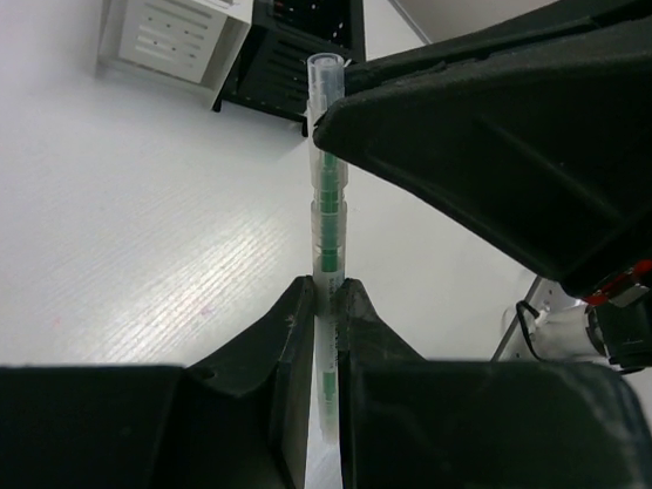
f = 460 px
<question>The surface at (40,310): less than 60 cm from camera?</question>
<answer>yes</answer>
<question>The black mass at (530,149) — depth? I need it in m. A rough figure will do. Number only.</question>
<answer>0.11</answer>
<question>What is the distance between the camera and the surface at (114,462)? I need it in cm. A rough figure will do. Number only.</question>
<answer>3</answer>
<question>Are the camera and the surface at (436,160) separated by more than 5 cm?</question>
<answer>yes</answer>
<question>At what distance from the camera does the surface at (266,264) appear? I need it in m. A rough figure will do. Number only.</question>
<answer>0.44</answer>
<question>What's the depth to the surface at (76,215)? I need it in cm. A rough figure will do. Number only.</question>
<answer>38</answer>
